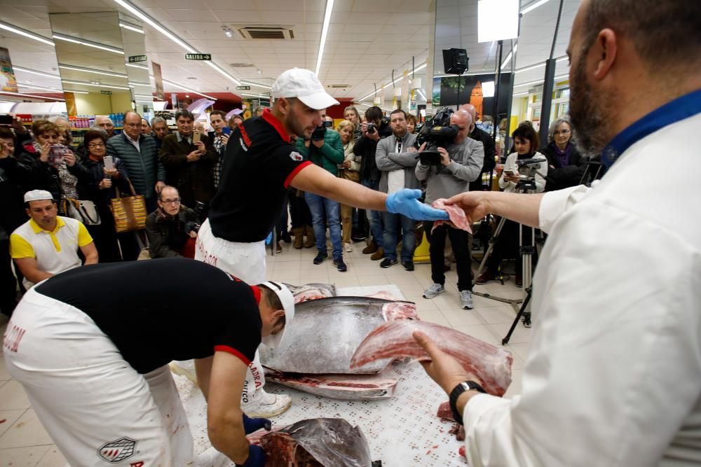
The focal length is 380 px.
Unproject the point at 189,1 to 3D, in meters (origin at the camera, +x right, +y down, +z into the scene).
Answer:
(-2.96, -4.28, 6.90)

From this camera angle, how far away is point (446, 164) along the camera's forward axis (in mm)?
3625

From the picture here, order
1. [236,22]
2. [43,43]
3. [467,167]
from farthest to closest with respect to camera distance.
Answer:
[43,43]
[236,22]
[467,167]

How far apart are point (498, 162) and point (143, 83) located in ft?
25.5

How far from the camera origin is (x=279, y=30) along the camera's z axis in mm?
8836

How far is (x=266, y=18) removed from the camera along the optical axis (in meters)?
8.00

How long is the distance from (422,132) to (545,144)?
1.95 meters

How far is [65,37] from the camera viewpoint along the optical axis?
7.59 meters

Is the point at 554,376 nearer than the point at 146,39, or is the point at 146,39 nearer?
the point at 554,376

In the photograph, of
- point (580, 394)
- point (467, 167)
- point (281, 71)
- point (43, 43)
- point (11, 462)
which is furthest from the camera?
point (281, 71)

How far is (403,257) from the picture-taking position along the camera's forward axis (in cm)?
500

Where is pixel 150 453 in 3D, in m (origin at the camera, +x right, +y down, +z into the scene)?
(-0.76, 0.83, 1.42)

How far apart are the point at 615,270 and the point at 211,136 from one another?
589 cm

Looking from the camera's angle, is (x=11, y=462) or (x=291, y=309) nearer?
(x=291, y=309)

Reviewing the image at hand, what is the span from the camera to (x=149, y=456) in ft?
4.64

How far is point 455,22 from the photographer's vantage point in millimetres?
6492

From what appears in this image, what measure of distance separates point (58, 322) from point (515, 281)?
4.29 metres

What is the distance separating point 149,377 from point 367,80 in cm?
1681

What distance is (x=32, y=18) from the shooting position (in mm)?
7770

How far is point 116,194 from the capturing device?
14.6ft

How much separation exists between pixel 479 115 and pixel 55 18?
27.6 ft

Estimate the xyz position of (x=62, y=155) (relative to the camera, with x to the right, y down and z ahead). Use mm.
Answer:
(-3023, -815, 3934)

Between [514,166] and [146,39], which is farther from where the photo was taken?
[146,39]
